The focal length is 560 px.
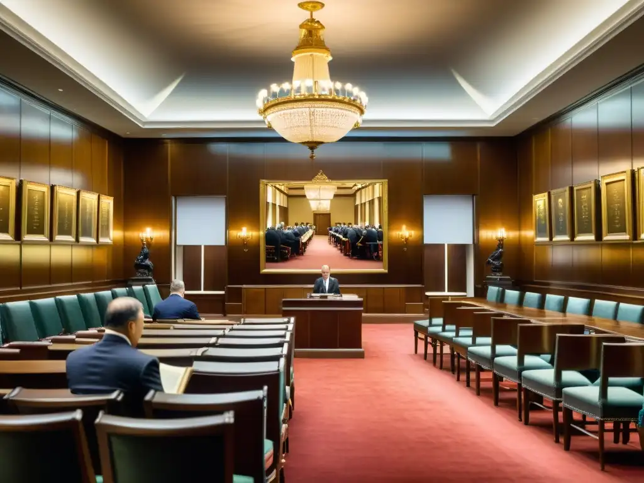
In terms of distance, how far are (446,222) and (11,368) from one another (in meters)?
10.9

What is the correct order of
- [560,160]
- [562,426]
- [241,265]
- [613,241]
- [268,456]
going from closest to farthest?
1. [268,456]
2. [562,426]
3. [613,241]
4. [560,160]
5. [241,265]

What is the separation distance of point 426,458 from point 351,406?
158 centimetres

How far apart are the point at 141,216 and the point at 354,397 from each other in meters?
8.24

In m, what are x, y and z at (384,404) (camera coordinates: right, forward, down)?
(0.65, 5.82, 1.69)

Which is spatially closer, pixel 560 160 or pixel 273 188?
pixel 560 160

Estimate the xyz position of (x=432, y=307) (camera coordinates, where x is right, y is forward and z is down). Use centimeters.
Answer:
(161, 820, 96)

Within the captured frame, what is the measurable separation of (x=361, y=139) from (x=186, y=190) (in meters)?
4.16

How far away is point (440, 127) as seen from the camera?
11.8m

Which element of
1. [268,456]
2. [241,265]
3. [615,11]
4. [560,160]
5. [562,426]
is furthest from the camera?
[241,265]

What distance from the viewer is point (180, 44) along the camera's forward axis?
8672 millimetres

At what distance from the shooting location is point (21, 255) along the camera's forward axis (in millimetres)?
8523

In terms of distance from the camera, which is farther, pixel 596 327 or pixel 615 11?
pixel 615 11

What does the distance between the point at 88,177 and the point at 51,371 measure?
860 centimetres

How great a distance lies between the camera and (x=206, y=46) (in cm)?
878

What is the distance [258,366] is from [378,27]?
637 centimetres

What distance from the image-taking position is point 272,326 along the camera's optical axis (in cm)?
511

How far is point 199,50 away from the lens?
29.4 feet

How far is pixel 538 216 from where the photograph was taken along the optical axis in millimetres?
11141

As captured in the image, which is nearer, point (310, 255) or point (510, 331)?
point (510, 331)

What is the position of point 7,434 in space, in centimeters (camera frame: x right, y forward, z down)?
(-101, 181, 62)

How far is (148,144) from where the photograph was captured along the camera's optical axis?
12.7 m

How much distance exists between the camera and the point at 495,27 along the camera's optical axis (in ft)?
26.2
